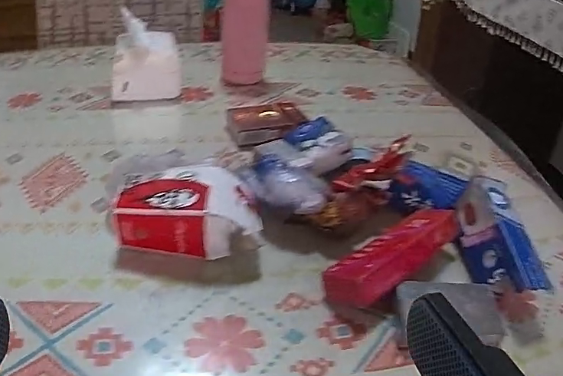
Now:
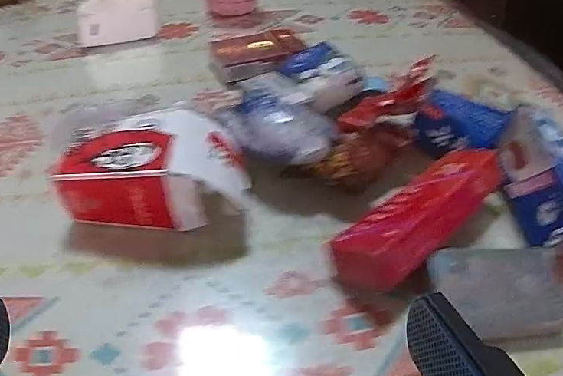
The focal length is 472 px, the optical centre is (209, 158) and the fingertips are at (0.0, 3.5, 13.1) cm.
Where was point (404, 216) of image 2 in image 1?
[380, 255]
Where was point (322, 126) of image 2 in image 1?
[321, 186]
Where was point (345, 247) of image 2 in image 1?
[335, 275]
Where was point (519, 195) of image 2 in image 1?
[469, 245]
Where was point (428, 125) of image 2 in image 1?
[402, 189]
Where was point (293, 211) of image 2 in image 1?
[295, 249]
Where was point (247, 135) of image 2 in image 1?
[262, 189]
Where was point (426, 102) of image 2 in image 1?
[401, 171]
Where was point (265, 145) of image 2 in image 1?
[277, 198]
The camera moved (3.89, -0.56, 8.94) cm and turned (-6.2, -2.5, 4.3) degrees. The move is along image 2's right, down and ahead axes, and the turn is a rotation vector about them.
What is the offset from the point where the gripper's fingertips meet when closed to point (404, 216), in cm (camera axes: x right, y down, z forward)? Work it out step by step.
Same point in image 1: (380, 255)
Lens distortion: too large to triangulate
Depth by eye ≈ 24.5 cm
Right of the camera ≈ 10.8 cm
Down from the camera ≈ 3.2 cm
From the fingertips = (right, down, depth) - fingertips = (10.8, 3.2, 24.5) - (0.0, 3.5, 13.1) = (10.8, -0.3, 11.4) cm
If I closed now, would that point be between the fingertips? no
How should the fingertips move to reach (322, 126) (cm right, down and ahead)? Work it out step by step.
Same point in image 1: (321, 186)
Lens distortion: small
Corrected for the turn = (321, 186) rotated by (6.2, 2.5, -4.3) degrees = (343, 126)
Shift in x = 343 - 322 = 21 px
Pixels from centre = 343 - 209 = 134 px
Depth = (focal length · move right - pixels from centre · move ahead) / shift = (472 · 3.89 - 134 · 8.94) / 21 = (1836.08 - 1197.96) / 21 = 638.12 / 21 = 30.4 cm
Right of the camera ≈ 7.5 cm
Down from the camera ≈ -2.2 cm
From the fingertips = (right, down, depth) - fingertips = (7.5, -2.2, 30.4) - (0.0, 3.5, 13.1) = (7.5, -5.7, 17.3) cm
If I closed now, would that point be between the fingertips? no
